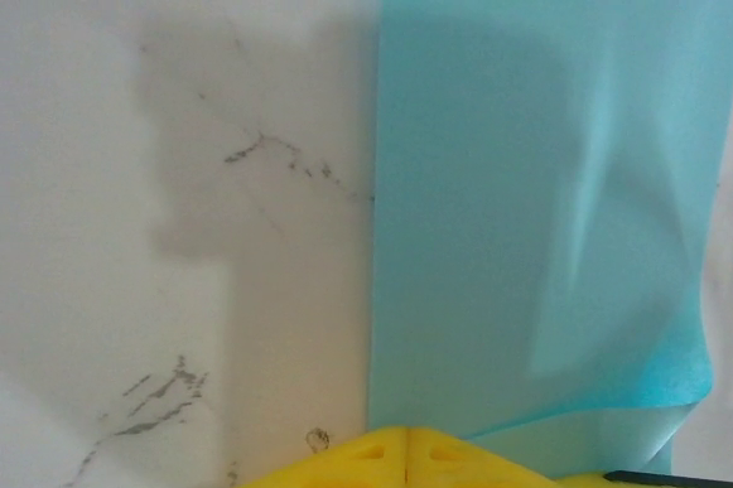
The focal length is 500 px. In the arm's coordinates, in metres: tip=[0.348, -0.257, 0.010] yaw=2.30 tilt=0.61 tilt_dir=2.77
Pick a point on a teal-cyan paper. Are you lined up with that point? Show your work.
Teal-cyan paper: pixel (550, 131)
Spot straight below the gripper: (407, 454)
Offset right in the image ~ 0.029 m
Offset up in the image ~ 0.060 m
Image right, in the arm's axes = (cos(yaw), sin(yaw)) = (cos(2.30), sin(2.30)) = (-0.666, 0.746)
Image up, in the arm's axes = (-sin(yaw), cos(yaw)) = (-0.746, -0.666)
Move = offset right * image right + offset up * image up = 0.029 * (-0.666, 0.746) + 0.060 * (-0.746, -0.666) = (-0.064, -0.018) m
Goal = tip + move = (0.348, -0.257) + (-0.064, -0.018) = (0.284, -0.275) m
Length of the move = sqrt((-0.064)**2 + (-0.018)**2) = 0.066 m
Lined up (within 0.02 m)? 0.066 >= 0.02, so no
